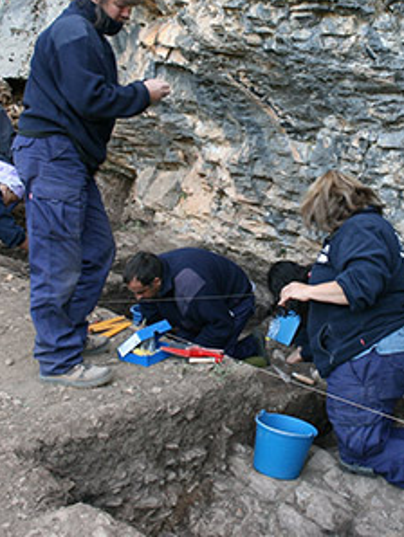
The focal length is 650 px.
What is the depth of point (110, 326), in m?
4.297
